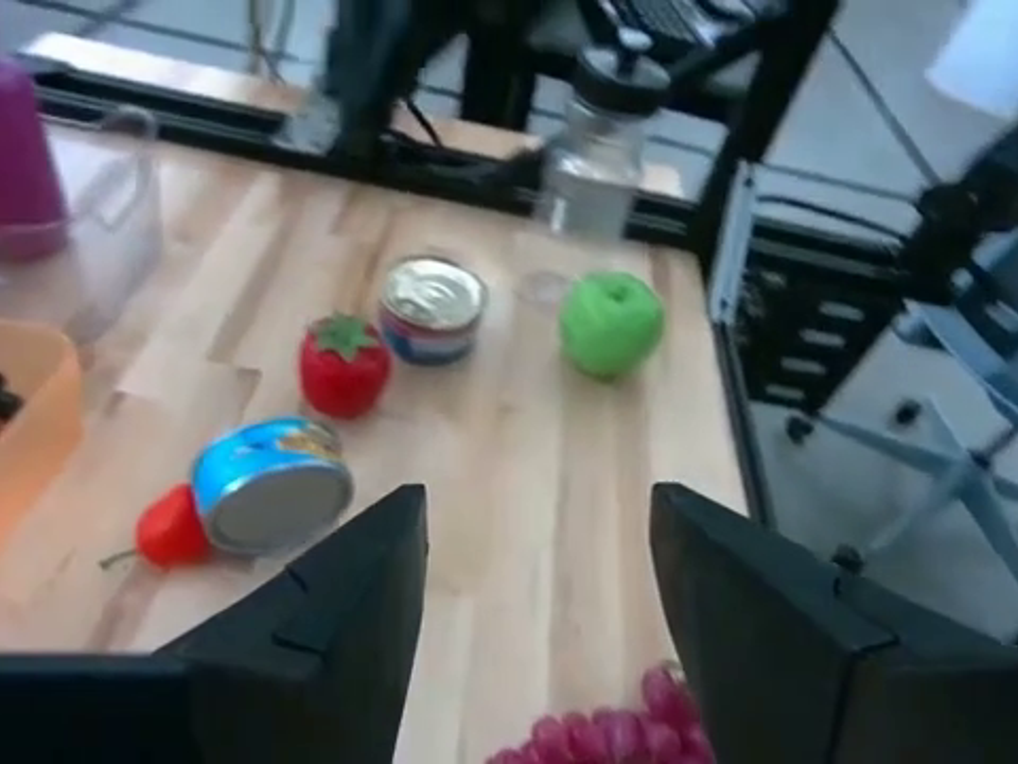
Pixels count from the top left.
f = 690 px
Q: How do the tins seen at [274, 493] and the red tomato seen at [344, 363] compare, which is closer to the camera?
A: tins
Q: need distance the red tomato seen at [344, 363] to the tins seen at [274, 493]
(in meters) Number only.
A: 0.112
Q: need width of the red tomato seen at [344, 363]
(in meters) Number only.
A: 0.061
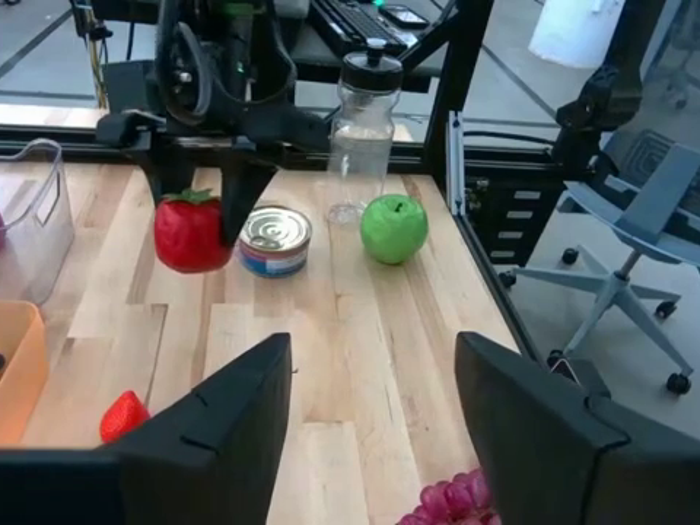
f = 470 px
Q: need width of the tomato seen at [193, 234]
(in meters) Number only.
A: 0.049
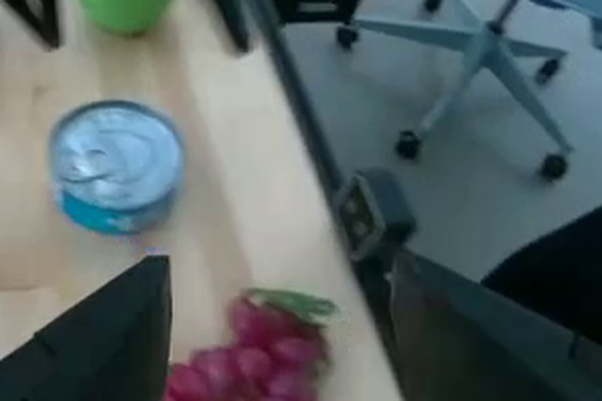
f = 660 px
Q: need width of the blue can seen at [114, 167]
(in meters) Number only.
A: 0.080
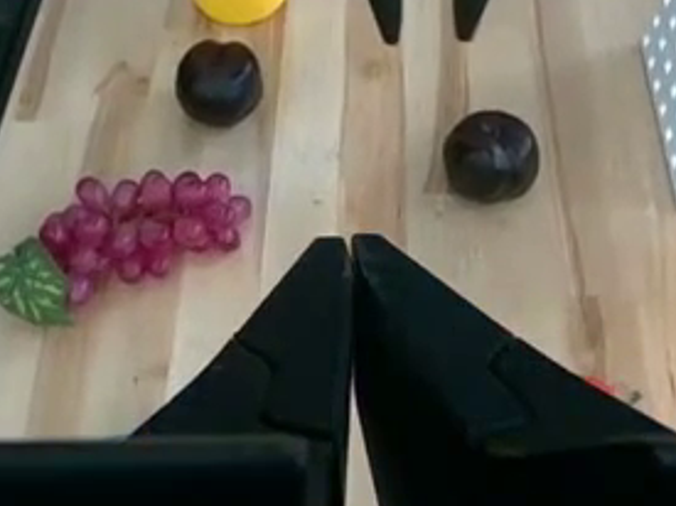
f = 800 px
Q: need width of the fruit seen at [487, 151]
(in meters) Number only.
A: 0.054
